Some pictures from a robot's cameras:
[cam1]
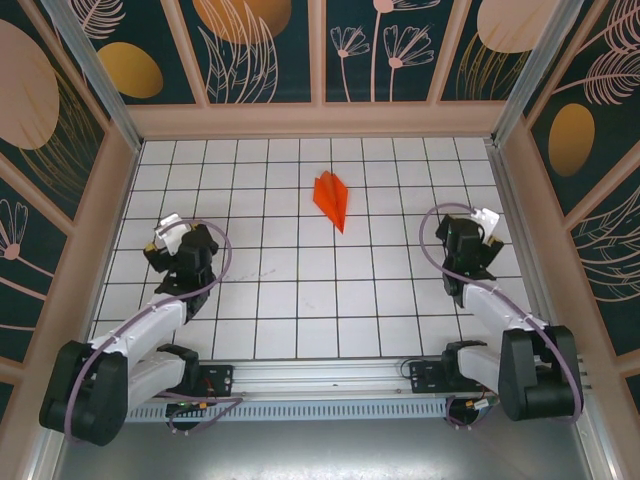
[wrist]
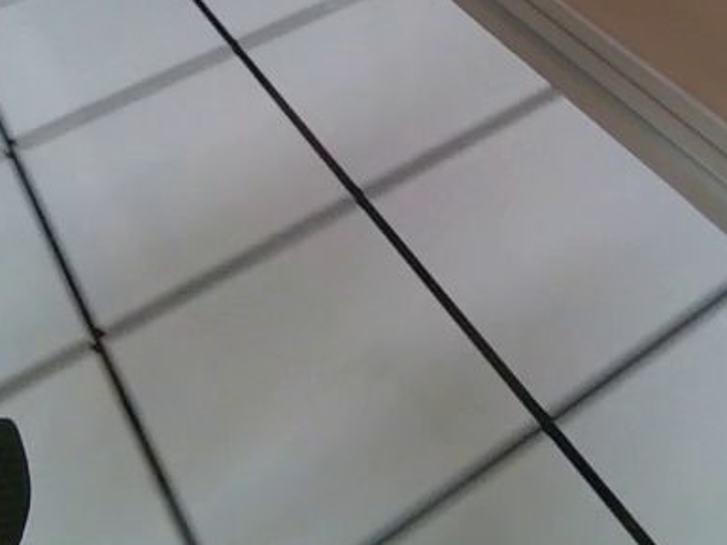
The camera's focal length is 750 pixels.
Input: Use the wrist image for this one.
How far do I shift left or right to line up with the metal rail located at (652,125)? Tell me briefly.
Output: 10.6 cm to the right, roughly.
